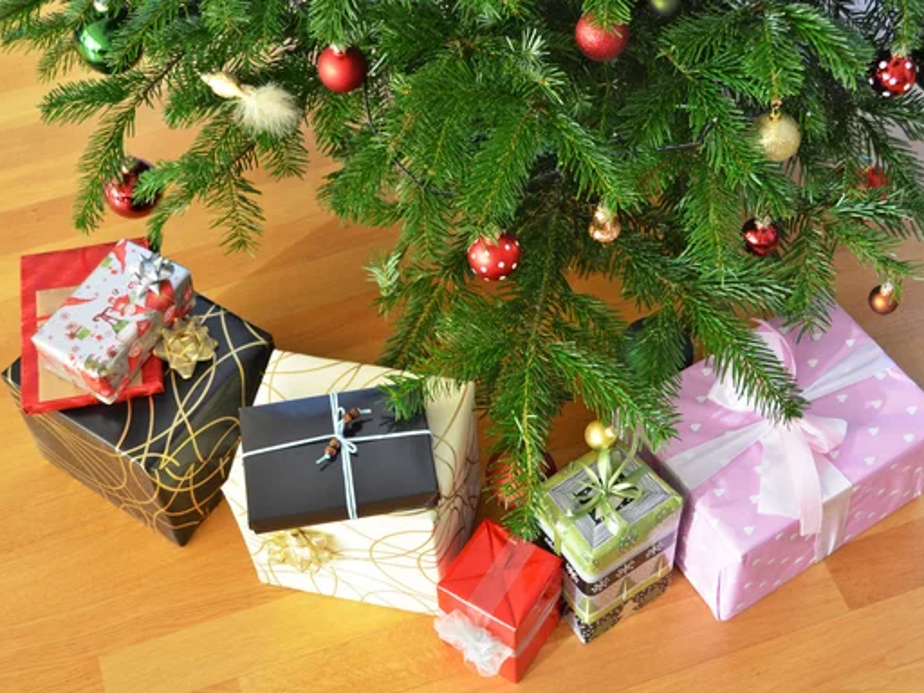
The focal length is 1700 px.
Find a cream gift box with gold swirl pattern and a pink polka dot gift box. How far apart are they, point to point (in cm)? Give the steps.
Cream gift box with gold swirl pattern: pixel (374, 540), depth ≈ 171.3 cm
Pink polka dot gift box: pixel (796, 461), depth ≈ 173.3 cm
Difference across the image ≈ 43.7 cm
Depth difference = 173.3 - 171.3 = 2.0 cm
Straight-line distance = √(difference across the image² + depth difference²) = √(43.7² + 2.0²) = 43.7 cm
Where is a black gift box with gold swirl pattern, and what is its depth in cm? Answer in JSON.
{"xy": [163, 432], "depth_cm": 177.9}
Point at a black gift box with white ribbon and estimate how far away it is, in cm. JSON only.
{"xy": [340, 475], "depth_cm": 167.9}
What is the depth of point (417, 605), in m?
1.81
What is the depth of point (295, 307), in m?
2.07
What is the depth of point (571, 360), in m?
1.62
